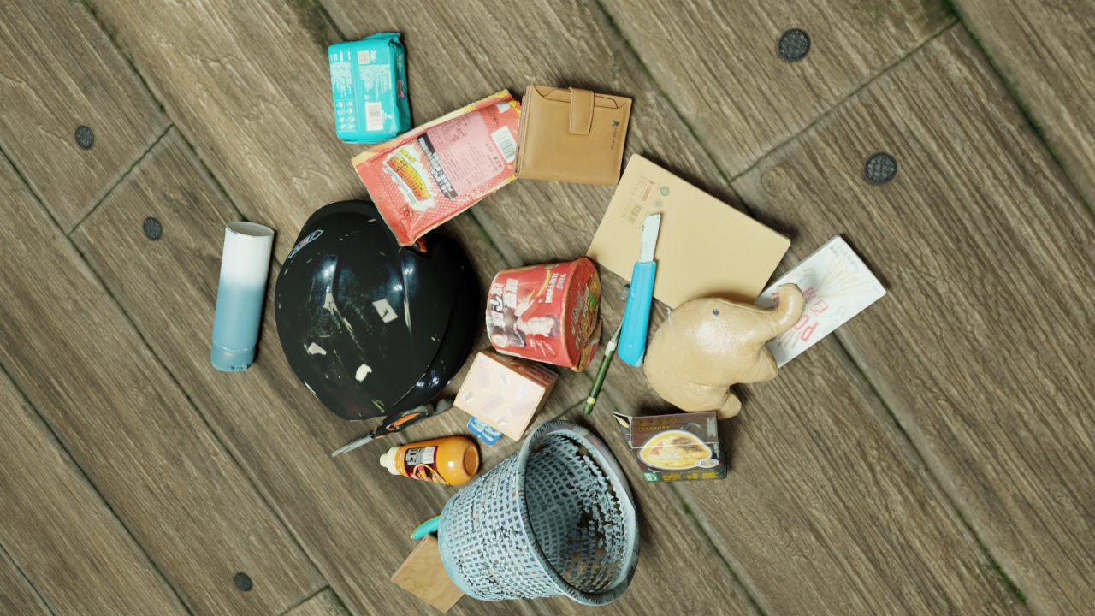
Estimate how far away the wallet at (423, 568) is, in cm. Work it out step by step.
Edge pixels: (408, 554), (462, 596)
Real size parallel to the image plane ~ 10.1 cm
Size in pixels = sqrt((462 - 408)**2 + (596 - 554)**2) = 68 px
Focal length ~ 780 px
Depth = focal length * real size / size in pixels = 780 * 10.1 / 68 = 115.9 cm
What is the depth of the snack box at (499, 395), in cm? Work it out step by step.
Edge pixels: (468, 370), (541, 409)
Real size parallel to the image plane ~ 10.4 cm
Size in pixels = sqrt((541 - 468)**2 + (409 - 370)**2) = 83 px
Depth = focal length * real size / size in pixels = 780 * 10.4 / 83 = 97.7 cm
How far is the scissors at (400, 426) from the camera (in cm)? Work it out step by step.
Edge pixels: (331, 453), (454, 404)
Real size parallel to the image plane ~ 18.7 cm
Size in pixels = sqrt((454 - 331)**2 + (453 - 404)**2) = 132 px
Depth = focal length * real size / size in pixels = 780 * 18.7 / 132 = 110.5 cm
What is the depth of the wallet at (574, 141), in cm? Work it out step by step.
Edge pixels: (518, 131), (625, 142)
Real size parallel to the image plane ~ 12.5 cm
Size in pixels = sqrt((625 - 518)**2 + (142 - 131)**2) = 108 px
Depth = focal length * real size / size in pixels = 780 * 12.5 / 108 = 90.3 cm
